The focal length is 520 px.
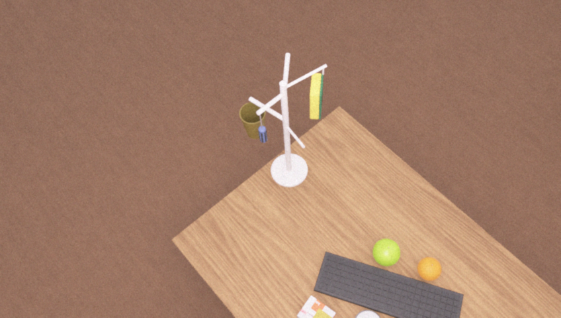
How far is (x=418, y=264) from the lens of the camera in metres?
1.577

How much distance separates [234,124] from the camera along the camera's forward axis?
2.666 metres

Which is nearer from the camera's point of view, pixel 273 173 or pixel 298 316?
pixel 298 316

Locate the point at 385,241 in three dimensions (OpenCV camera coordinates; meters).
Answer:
(0.323, 0.253, 1.585)

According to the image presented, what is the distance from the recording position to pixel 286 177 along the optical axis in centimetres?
177.2

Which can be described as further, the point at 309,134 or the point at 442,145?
the point at 442,145

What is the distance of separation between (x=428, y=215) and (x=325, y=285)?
1.375 ft

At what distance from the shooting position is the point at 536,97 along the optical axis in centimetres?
265.6

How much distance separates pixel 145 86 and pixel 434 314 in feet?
6.402

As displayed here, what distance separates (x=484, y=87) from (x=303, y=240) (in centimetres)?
156.7

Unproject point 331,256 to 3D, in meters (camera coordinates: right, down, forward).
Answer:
(0.162, 0.306, 1.627)

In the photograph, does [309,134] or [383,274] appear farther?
[309,134]

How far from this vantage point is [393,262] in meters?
1.571

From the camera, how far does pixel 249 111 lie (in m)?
1.530

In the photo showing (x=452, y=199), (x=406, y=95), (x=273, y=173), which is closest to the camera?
(x=273, y=173)

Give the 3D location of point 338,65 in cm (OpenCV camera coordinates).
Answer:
(31.7, -51.2, 281.9)

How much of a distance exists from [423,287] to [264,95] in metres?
1.483

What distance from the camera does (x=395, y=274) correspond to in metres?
1.592

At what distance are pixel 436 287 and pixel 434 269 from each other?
0.064 m

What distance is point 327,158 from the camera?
5.952 ft

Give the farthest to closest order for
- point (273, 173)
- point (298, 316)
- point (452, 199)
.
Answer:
point (452, 199), point (273, 173), point (298, 316)

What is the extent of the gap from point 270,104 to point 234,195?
50.0 cm

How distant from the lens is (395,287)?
157.4 centimetres
